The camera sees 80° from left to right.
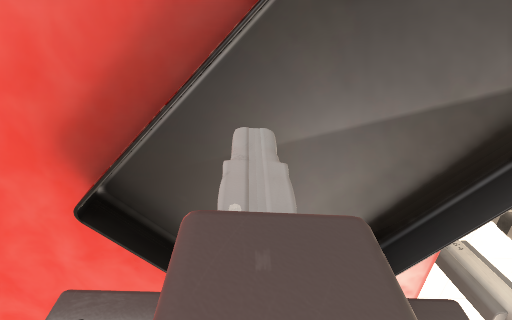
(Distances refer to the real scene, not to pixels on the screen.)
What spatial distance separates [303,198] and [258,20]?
0.448 feet

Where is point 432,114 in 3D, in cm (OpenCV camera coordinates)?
(12.4, -3.2, 21.5)

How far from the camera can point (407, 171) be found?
0.779ft

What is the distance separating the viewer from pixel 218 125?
215 millimetres

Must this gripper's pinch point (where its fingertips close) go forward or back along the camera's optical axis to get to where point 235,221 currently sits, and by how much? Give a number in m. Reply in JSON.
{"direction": "back", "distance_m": 0.120}

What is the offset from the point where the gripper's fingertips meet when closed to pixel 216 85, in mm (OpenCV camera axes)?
(-24, -39, 33)

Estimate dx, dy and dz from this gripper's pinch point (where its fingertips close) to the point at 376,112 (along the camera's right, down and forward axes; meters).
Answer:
(0.085, -0.023, 0.045)

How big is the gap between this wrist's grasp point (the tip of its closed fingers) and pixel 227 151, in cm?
6.1

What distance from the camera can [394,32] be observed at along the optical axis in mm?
188

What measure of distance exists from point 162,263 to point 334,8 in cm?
21.7

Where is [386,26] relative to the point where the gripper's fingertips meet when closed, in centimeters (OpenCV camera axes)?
(8.1, -7.1, 1.8)

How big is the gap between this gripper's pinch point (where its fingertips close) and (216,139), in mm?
59

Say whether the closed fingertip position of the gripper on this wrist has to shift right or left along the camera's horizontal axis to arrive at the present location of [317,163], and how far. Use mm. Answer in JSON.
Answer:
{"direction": "right", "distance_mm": 48}

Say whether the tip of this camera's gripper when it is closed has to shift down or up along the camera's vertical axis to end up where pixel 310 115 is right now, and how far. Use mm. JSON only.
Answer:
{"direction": "up", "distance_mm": 21}

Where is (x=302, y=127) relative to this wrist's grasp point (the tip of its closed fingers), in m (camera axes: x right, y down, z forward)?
(0.034, -0.013, 0.049)

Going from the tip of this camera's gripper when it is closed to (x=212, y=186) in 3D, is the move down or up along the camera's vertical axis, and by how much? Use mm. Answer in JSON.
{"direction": "down", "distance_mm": 31}

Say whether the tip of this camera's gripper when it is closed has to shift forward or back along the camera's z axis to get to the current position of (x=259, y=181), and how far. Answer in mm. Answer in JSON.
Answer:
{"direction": "back", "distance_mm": 50}

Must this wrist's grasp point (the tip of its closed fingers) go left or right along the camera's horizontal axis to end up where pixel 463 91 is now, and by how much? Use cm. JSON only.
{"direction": "right", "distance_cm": 14.2}

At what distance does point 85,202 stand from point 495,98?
0.296 m

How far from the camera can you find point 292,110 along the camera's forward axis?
0.211 meters
